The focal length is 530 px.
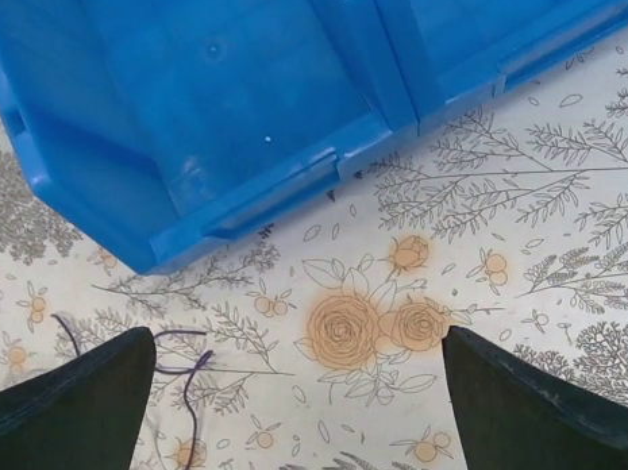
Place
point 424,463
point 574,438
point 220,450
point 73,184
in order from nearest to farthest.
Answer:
point 574,438 → point 73,184 → point 424,463 → point 220,450

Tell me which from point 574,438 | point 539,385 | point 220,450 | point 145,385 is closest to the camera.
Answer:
point 574,438

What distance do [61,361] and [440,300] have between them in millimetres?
235

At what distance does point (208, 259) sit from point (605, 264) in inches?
8.42

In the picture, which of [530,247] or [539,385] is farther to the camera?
[530,247]

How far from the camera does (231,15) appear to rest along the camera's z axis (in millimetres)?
321

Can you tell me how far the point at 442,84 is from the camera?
0.786 feet

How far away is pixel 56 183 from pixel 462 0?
226mm

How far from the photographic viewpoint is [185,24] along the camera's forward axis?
0.327 metres

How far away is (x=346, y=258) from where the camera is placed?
29.6 centimetres

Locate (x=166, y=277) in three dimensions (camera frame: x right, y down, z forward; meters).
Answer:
(-0.088, 0.026, 0.316)

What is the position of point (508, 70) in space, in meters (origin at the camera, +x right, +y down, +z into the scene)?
(0.086, -0.073, 0.242)

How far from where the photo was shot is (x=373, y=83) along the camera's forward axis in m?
0.219

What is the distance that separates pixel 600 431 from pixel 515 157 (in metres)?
0.228

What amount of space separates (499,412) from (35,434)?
0.086 metres

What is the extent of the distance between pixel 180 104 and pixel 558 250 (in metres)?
0.229

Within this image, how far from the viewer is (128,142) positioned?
30.3 centimetres

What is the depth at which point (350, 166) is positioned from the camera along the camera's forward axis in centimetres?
25.4

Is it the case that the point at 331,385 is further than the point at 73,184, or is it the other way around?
the point at 331,385

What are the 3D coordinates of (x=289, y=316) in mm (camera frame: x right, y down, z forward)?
(-14, 46, 299)

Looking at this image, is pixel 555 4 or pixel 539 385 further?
pixel 555 4

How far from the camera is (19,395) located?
9.0 centimetres

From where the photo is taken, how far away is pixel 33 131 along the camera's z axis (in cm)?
21.4
